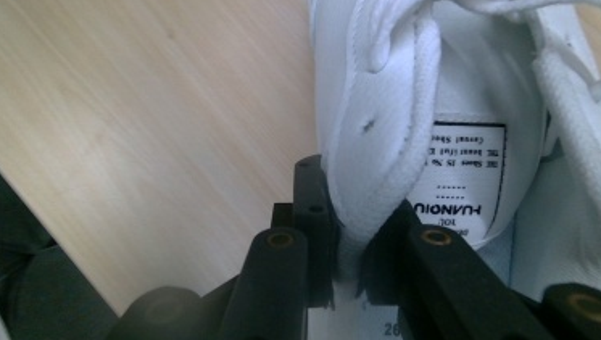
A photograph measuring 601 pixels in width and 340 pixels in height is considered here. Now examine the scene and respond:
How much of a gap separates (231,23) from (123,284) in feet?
0.613

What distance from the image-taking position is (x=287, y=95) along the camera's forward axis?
22.0 cm

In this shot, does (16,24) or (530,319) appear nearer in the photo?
(530,319)

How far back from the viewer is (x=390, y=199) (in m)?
0.080

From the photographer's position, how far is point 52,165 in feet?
0.780

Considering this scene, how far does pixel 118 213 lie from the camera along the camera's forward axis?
0.773ft

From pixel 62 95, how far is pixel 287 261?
0.239 m

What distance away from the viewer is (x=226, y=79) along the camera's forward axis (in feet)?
0.733

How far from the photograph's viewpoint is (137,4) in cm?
22.6

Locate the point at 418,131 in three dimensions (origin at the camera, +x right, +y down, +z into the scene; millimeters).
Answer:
(27, -9, 78)

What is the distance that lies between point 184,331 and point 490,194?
130 millimetres

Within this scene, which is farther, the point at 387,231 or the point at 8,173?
the point at 8,173

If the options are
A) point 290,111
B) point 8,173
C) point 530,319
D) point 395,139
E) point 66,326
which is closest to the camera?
point 530,319

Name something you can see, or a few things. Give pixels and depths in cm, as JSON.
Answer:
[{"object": "labelled tongue", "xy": [466, 170], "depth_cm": 14.1}]

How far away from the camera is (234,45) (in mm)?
221

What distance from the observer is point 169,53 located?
226mm

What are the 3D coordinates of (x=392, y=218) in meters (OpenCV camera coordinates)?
(0.022, 0.011, 0.082)

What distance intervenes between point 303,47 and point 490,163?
0.430 feet
